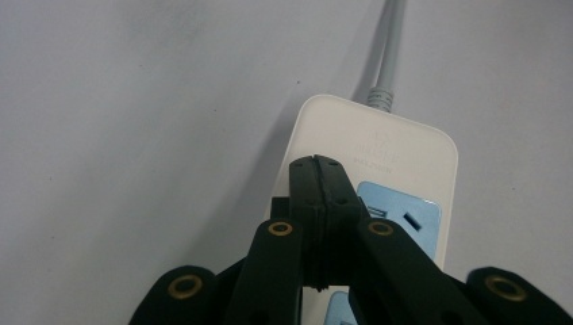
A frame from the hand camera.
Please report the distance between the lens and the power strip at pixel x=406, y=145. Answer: Around 12.3cm
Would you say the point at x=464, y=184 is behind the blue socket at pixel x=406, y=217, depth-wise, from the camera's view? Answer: Yes
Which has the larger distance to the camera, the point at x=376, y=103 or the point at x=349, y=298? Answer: The point at x=376, y=103
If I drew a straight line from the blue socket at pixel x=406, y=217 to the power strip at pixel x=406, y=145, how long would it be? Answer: Around 3.0cm
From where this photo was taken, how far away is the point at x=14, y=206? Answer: Around 13.3cm
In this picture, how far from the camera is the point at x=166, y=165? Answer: Around 14.3cm
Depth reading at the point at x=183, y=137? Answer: Around 14.8cm
